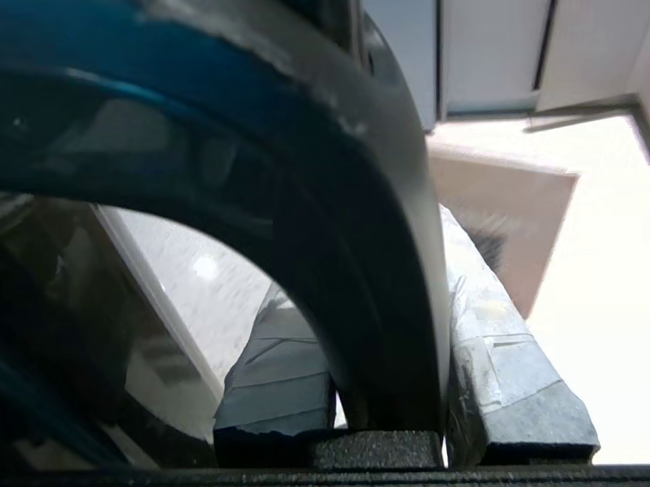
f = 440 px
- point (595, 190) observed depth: 0.387 m
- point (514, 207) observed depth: 0.224 m
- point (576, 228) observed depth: 0.360 m
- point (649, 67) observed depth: 1.268 m
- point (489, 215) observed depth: 0.234 m
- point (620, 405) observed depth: 0.264 m
